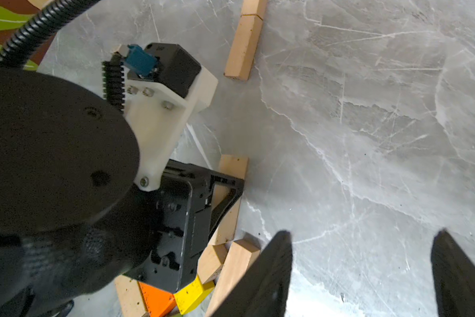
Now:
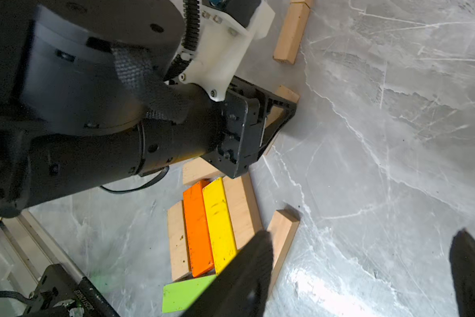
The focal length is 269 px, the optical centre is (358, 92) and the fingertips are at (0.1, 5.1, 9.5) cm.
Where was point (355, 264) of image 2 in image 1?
[321, 290]
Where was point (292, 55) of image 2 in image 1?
[245, 71]
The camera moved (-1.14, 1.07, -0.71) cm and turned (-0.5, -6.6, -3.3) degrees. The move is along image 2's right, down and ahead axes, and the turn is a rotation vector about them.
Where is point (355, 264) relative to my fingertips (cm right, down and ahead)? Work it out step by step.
In image 1: (321, 290)
Lens distortion: small, but non-square pixels can throw off triangulation
Depth by eye ≈ 24.4 cm
Right of the camera ≈ -0.3 cm
Down from the camera ≈ 14.6 cm
Offset = (right, down, depth) − fingertips = (-0.3, 14.6, 24.4) − (0.1, 5.1, 9.5) = (-0.4, 9.5, 14.9) cm
Is that point where the fingertips would close? no
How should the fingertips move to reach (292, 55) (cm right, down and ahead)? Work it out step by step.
In image 1: (245, 71)
Lens distortion: small
With the camera's turn undone = (245, 71) rotated by (0.5, 6.6, 3.3) degrees = (281, 64)
Parallax in x = 281 − 292 = -11 px
Pixels from centre = 281 − 358 = -77 px
Depth = (focal length × move right − pixels from centre × move ahead) ÷ parallax = (269 × (-1.14) − (-77) × (-0.71)) ÷ (-11) = (-306.66 − 54.67) ÷ (-11) = -361.33 ÷ (-11) = 32.8 cm
Right of the camera ≈ -8.1 cm
Down from the camera ≈ -4.2 cm
Offset = (right, down, depth) − fingertips = (-8.1, -4.2, 32.8) − (0.1, 5.1, 9.5) = (-8.2, -9.3, 23.3) cm
Is that point where the fingertips would close? no
